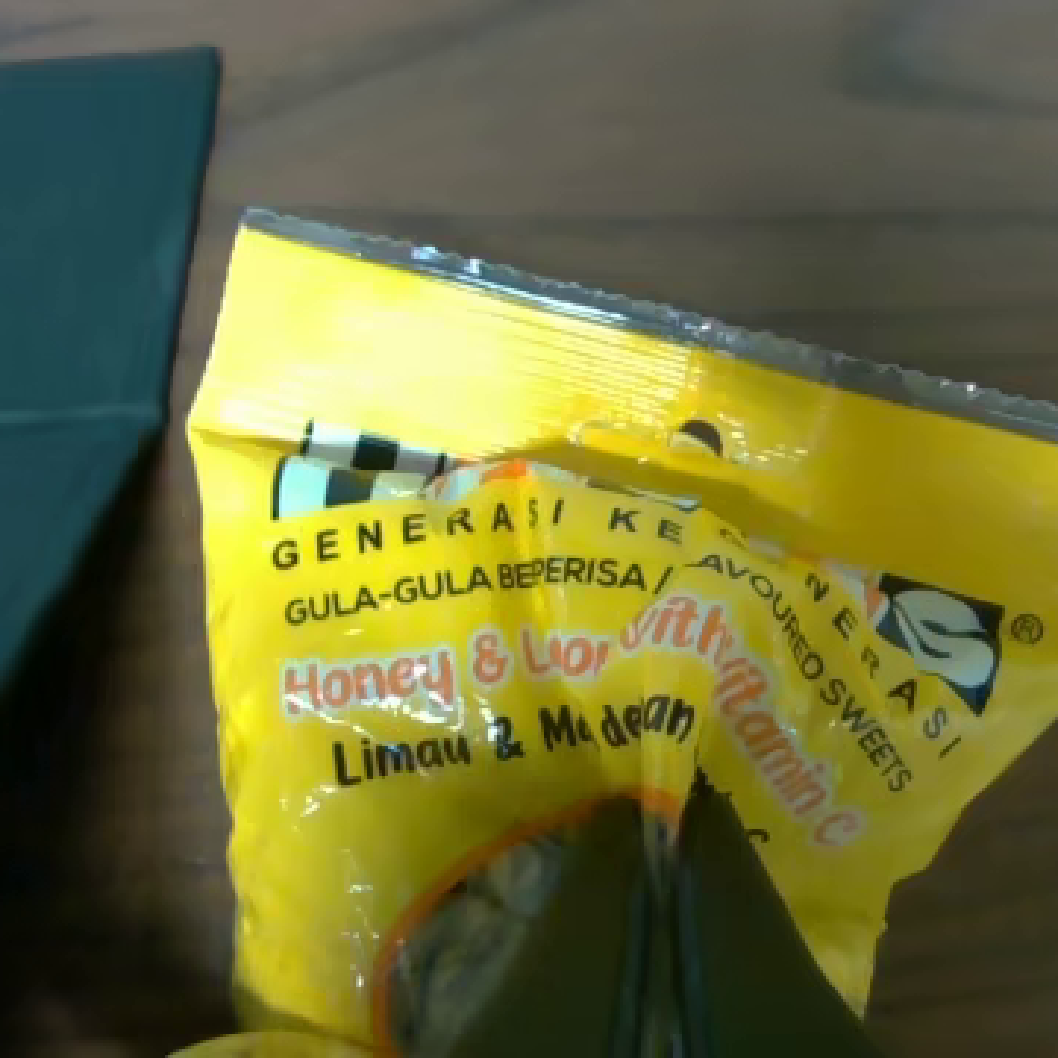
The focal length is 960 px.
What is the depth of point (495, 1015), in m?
0.060
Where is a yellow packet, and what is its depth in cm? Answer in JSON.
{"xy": [633, 548], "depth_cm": 10.4}
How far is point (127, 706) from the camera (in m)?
0.137
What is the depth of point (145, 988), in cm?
12.3
